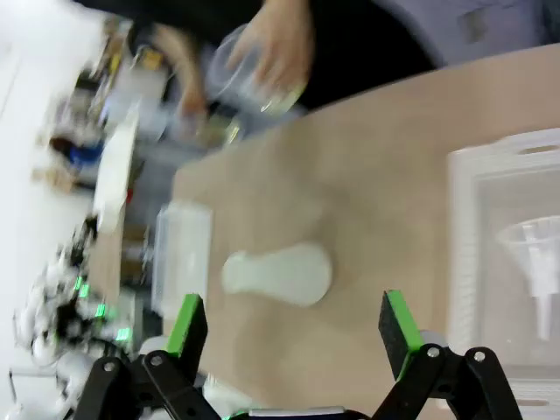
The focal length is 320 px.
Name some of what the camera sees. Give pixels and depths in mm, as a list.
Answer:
- funnel [534,254]: 290 mm
- flask [280,274]: 456 mm

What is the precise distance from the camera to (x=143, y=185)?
4048 millimetres

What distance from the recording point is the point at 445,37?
1.233m

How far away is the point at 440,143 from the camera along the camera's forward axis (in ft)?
1.322

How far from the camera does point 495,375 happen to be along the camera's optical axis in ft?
0.262

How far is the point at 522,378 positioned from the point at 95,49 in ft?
18.481

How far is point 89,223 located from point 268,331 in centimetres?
213.6

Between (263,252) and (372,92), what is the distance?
375mm

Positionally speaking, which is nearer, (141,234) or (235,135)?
(235,135)

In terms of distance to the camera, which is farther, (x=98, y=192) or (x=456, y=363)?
(x=98, y=192)

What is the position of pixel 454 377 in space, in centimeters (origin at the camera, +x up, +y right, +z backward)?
(-6.0, 6.3, -9.3)

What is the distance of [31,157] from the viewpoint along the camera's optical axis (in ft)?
11.255

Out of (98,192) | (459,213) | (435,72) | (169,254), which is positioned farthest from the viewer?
(98,192)

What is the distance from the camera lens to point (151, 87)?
12.990 ft

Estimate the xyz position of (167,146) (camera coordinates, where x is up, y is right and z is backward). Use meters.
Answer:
(0.817, -1.386, -3.556)

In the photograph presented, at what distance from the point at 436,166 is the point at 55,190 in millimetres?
4732

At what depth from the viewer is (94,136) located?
13.719 feet

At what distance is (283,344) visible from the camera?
0.565 meters
